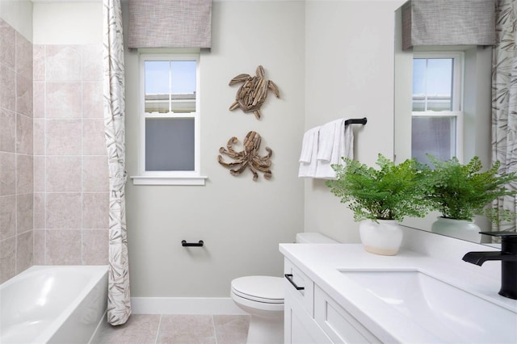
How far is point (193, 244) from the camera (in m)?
2.406
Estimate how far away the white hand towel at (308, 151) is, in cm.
202.0
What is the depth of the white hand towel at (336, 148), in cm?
166.1
